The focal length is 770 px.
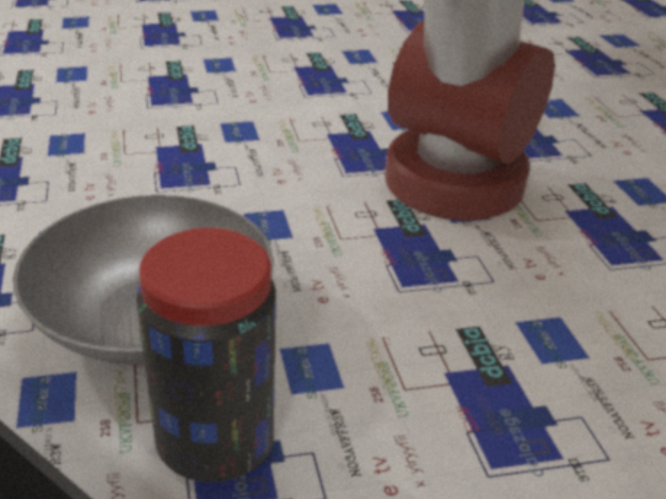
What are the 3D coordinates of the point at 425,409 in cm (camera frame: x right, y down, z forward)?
(6.1, 10.5, 50.8)

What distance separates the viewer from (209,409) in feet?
1.33

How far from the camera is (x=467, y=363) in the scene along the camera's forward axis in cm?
54.6

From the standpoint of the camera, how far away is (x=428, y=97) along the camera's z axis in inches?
25.87

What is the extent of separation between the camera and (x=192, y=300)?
36.8 cm

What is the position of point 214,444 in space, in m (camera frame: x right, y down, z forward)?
(-0.066, 0.109, 0.422)

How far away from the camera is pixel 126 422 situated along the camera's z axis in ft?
1.58

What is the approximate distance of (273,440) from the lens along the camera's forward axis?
47.0cm

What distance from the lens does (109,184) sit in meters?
0.71

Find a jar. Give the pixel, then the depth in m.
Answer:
(209, 351), 0.380 m

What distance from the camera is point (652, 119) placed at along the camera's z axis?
87.8cm
